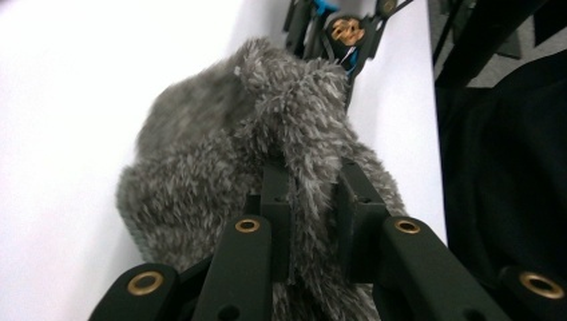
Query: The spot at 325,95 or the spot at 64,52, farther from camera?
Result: spot at 64,52
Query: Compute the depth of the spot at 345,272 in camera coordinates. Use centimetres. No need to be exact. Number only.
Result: 8
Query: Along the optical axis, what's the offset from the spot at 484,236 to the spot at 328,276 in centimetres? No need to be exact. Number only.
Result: -17
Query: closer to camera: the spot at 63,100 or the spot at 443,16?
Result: spot at 63,100
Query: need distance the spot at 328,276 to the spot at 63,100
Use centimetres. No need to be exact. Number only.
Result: 20
